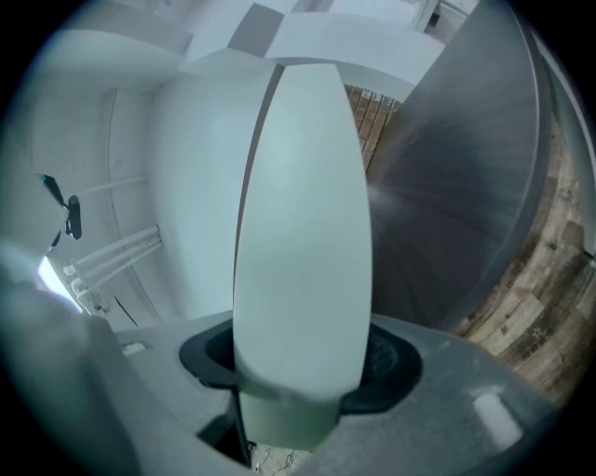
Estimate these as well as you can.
Query: How much more distant from the viewpoint is point (179, 250) than point (176, 165)?
Result: About 562 mm
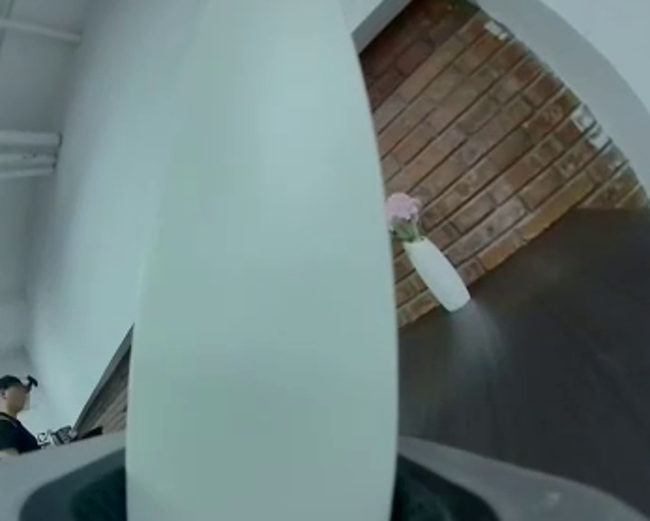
Query: How much more distant from the viewpoint is point (405, 422) than the folder at (257, 276)?
Result: About 282 mm
